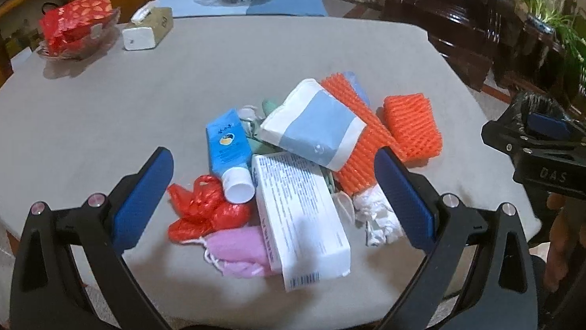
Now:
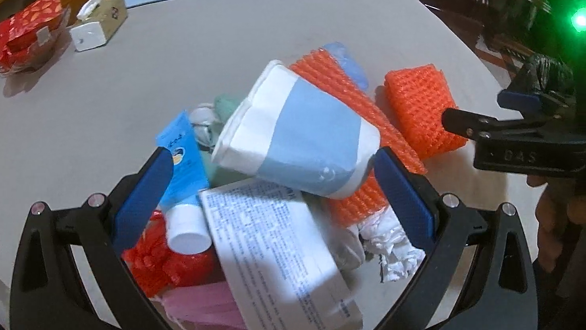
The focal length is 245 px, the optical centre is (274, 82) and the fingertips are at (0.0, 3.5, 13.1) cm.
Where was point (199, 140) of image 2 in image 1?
[244, 131]
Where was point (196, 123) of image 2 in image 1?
[242, 118]
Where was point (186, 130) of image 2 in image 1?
[235, 121]
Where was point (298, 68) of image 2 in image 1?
[322, 84]
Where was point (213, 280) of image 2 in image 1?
[249, 224]
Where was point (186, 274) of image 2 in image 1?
[230, 218]
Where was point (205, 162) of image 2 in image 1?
[250, 143]
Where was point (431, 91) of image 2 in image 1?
[417, 113]
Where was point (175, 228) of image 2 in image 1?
[232, 180]
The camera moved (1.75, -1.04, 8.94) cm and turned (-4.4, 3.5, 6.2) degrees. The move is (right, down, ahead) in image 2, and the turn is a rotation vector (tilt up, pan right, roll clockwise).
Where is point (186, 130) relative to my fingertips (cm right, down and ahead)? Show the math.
In image 1: (235, 121)
Lens distortion: too large to triangulate
Estimated depth ≈ 20.3 cm
Right of the camera ≈ -7.8 cm
Down from the camera ≈ 4.2 cm
From the fingertips = (right, down, depth) − fingertips = (-7.8, 4.2, 20.3) − (0.0, 3.5, 13.1) = (-7.8, 0.7, 7.2) cm
Between the fingers? no
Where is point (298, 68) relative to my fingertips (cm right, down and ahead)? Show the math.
In image 1: (322, 84)
Lens distortion: small
Without the rotation = (322, 84) rotated by (4.4, -3.5, -6.2) degrees = (306, 61)
Disparity in x = 306 − 298 = 8 px, too small to triangulate
Estimated depth ≈ 18.7 cm
Right of the camera = (x − centre x) × depth ÷ focal length = (298 − 274) × 18.7 ÷ 245 = 1.8 cm
Down from the camera = (y − centre y) × depth ÷ focal length = (68 − 82) × 18.7 ÷ 245 = -1.1 cm
From the fingertips = (right, down, depth) − fingertips = (1.8, -1.1, 18.7) − (0.0, 3.5, 13.1) = (1.8, -4.6, 5.6) cm
Between the fingers? no
